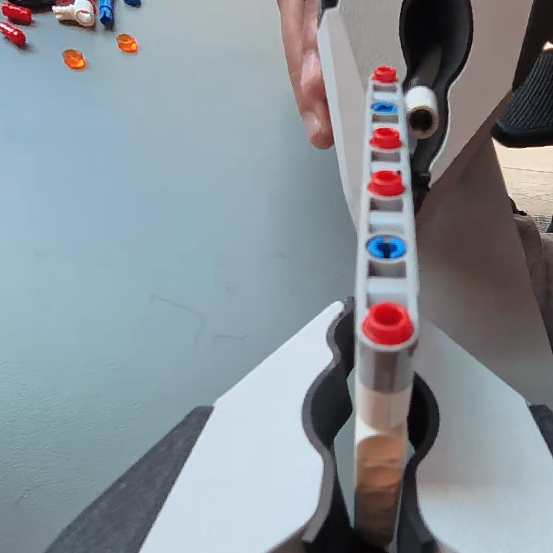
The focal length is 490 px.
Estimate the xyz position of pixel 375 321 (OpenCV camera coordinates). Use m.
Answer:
(0.012, 0.006, 0.056)

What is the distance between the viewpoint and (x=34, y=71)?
0.825 feet

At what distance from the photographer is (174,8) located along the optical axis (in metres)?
0.287

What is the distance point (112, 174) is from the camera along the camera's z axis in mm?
222

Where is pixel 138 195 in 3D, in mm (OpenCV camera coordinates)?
(-50, -28, 216)

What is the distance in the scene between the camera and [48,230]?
20.4 cm

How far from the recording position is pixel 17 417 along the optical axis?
6.42 inches

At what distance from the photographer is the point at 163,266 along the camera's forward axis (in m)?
0.197

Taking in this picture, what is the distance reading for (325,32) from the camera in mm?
153

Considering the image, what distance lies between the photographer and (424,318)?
0.189m

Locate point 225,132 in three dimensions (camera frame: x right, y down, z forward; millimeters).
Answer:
(-18, -59, 241)

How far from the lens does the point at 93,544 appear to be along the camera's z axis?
0.071 meters
